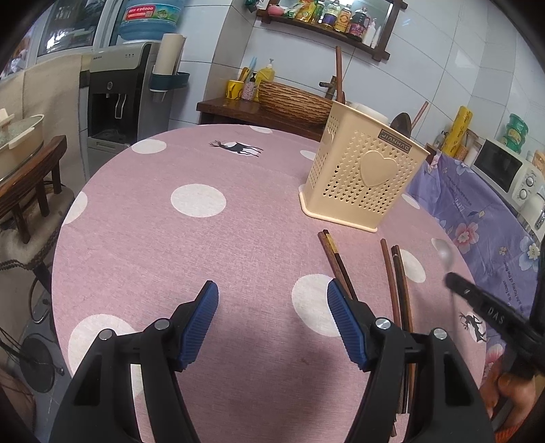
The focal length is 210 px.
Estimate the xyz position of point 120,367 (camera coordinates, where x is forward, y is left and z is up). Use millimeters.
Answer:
(48, 57, -54)

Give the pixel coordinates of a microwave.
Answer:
(505, 167)

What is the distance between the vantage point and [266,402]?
103 millimetres

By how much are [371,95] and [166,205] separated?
1270 millimetres

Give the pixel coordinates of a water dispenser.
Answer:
[115,98]

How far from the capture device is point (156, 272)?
157mm

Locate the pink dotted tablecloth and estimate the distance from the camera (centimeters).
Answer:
[170, 256], 17.4 centimeters

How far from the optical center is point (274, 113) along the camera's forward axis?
802mm

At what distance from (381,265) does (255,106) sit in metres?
0.91

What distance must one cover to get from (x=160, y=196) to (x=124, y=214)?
0.05 meters

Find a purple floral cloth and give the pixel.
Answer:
[477,218]

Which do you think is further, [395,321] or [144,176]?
[144,176]

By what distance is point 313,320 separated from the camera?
16.6 cm

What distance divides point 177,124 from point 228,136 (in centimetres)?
60.0

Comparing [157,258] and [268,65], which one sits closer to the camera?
[157,258]

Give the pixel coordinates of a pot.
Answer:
(19, 163)

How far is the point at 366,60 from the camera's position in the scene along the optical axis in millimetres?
851

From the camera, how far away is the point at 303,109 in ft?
2.45

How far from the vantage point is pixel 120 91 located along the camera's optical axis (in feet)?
1.66

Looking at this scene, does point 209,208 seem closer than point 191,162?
Yes

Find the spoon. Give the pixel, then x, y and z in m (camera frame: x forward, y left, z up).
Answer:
(443, 254), at (0.341, -0.374, -0.068)

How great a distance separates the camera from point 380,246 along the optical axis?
11.25 inches

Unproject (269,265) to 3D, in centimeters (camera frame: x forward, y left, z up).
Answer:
(20.2, 0.3, -4.3)
